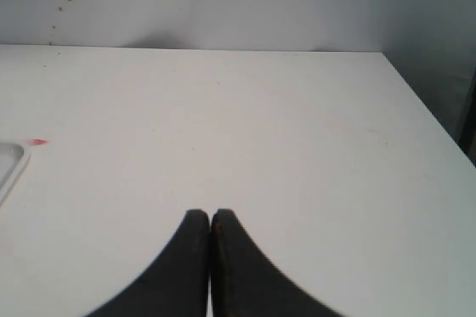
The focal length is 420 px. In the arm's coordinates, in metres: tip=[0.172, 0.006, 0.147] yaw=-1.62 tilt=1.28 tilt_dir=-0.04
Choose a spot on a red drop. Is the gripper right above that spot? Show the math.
Red drop: at (36, 142)
Where the gripper would land: below the image
Offset right in the image ≈ -0.186 m
Offset up in the image ≈ 0.304 m
Image right, in the arm's axes = (cos(yaw), sin(yaw)) = (cos(-1.62), sin(-1.62)) = (-0.049, -0.999)
Image up, in the arm's axes = (-sin(yaw), cos(yaw)) = (0.999, -0.049)
Move = offset right × image right + offset up × image up = -0.186 × (-0.049, -0.999) + 0.304 × (0.999, -0.049) = (0.313, 0.171) m
New position = tip + move = (0.172, 0.006) + (0.313, 0.171) = (0.485, 0.177) m
Distance to move = √(0.313² + 0.171²) = 0.357 m
Lined up (within 0.02 m)? 0.357 ≥ 0.02, so no
